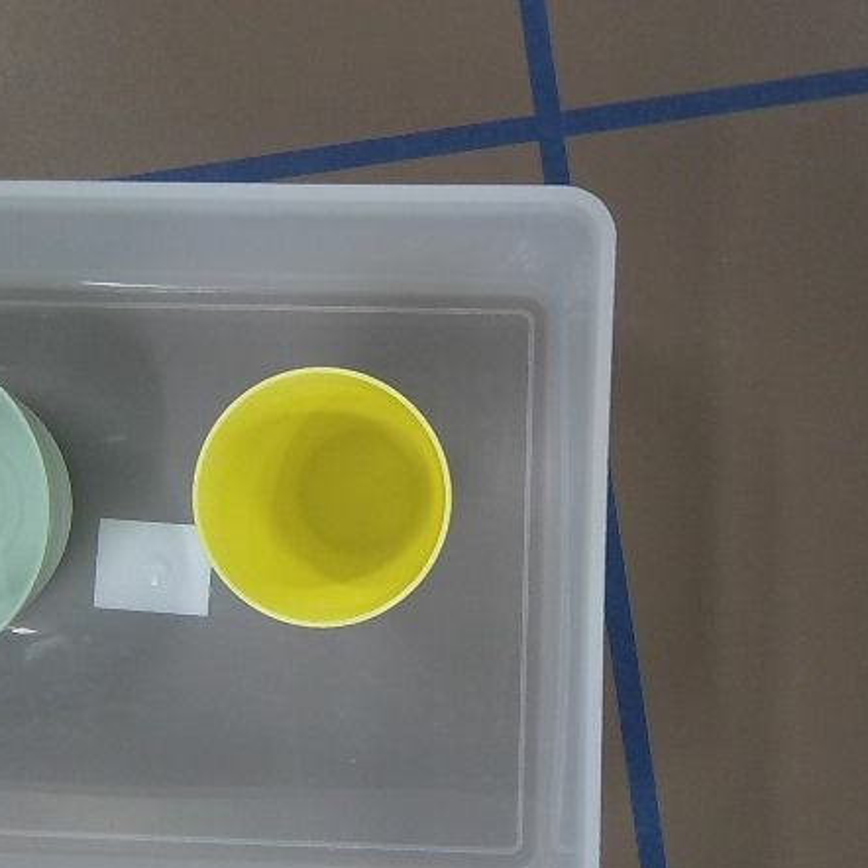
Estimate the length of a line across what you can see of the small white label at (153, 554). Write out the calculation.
Real span ≈ 3.4 cm
Edge pixels: (150, 611), (156, 522)
Apparent span = √((156 - 150)² + (611 - 522)²) = 89 px
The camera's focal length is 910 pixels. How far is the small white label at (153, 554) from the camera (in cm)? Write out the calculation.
Distance from the camera = focal length × real span / apparent span = 910 × 3.4 / 89 = 34.8 cm
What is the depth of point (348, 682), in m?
0.352
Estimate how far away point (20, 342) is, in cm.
35.8
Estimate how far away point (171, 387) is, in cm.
35.5
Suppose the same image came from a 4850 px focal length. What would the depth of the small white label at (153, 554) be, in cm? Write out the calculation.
Distance from the camera = focal length × real span / apparent span = 4850 × 3.4 / 89 = 185.3 cm
